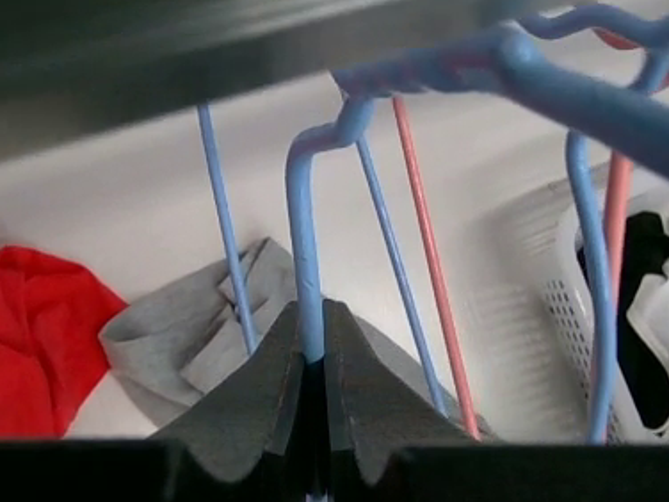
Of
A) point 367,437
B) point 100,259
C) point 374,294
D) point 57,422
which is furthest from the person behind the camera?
point 374,294

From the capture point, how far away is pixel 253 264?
1.707 feet

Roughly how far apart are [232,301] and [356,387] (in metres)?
0.41

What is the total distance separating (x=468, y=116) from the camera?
59.3 cm

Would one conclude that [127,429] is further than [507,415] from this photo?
No

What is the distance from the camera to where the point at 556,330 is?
58.1 cm

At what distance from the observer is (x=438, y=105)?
587mm

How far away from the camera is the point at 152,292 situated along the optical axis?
495 millimetres

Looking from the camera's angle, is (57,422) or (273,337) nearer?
(273,337)

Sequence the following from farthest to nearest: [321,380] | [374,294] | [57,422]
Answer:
[374,294] > [57,422] > [321,380]

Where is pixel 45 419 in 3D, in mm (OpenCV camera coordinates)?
(-181, 105, 434)

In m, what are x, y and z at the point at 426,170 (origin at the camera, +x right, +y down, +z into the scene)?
(0.075, -0.067, 0.575)

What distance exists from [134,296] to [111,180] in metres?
0.09

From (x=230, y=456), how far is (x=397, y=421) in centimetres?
2.2

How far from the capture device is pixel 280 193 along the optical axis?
53.8 cm

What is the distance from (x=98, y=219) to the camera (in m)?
0.50

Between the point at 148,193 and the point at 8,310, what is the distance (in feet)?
0.42

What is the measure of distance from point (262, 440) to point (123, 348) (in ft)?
1.36

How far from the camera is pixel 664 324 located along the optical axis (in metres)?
0.52

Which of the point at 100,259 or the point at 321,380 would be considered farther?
the point at 100,259

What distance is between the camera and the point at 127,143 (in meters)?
0.51

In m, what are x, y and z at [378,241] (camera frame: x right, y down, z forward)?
(0.034, -0.008, 0.553)

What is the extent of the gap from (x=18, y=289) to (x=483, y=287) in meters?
0.35
